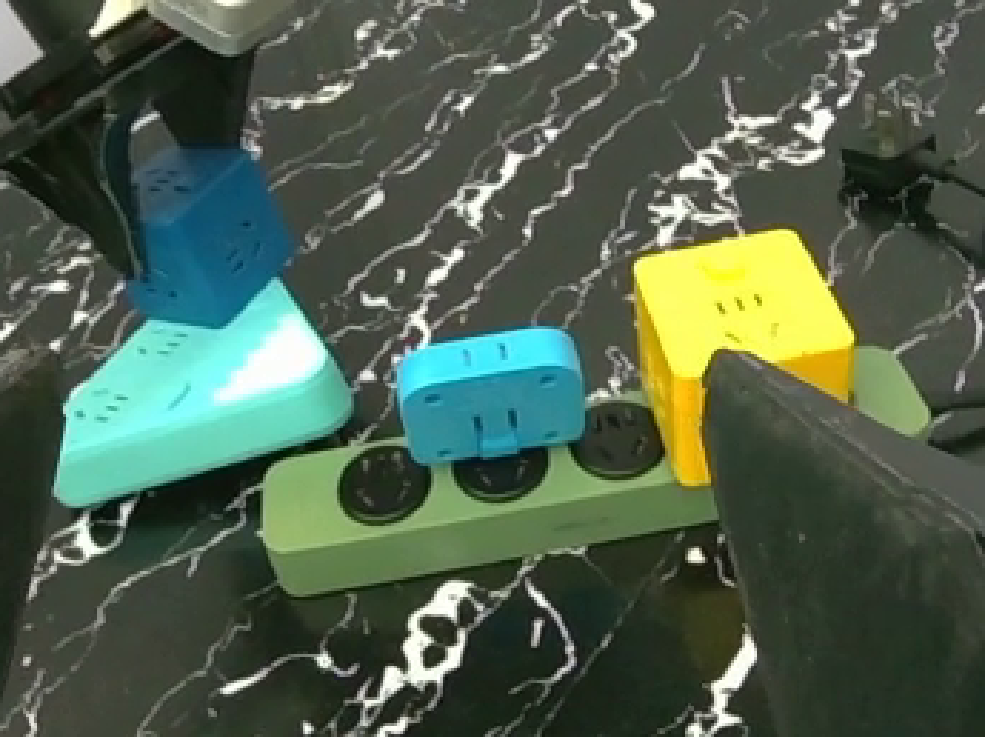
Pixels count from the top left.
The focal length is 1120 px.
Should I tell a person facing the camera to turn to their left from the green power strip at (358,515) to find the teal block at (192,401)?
No
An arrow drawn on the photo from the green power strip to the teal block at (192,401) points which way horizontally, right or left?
Left
